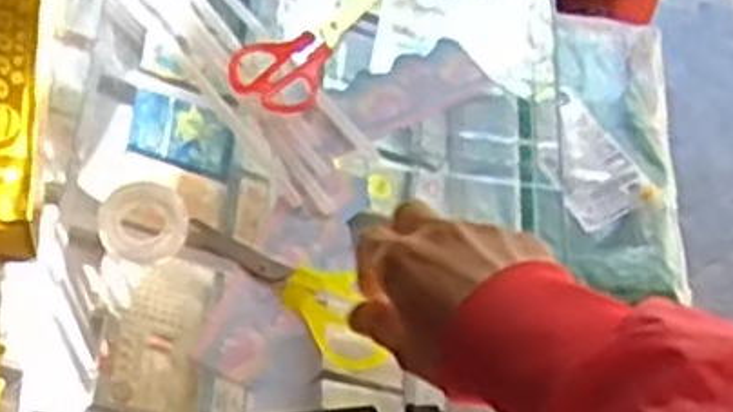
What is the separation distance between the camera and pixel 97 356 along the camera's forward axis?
0.719 metres

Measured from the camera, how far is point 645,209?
94.3 cm

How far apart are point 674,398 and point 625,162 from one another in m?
0.554

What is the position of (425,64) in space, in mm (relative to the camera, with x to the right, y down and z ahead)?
(34, -83, 719)

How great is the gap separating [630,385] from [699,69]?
1.381 meters

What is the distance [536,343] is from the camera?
0.456 metres

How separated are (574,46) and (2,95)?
0.536m

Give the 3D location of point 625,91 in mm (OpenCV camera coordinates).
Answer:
(206, -91, 1002)

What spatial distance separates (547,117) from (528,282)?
49.6cm

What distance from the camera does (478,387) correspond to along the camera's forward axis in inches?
18.65

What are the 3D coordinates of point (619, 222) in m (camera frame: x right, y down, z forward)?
(0.191, 0.014, 0.937)

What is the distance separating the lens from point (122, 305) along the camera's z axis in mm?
740

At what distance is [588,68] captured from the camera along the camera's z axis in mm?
1008

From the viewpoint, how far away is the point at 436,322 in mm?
499

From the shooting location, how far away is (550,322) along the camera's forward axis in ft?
1.514

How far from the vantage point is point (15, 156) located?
0.593 m
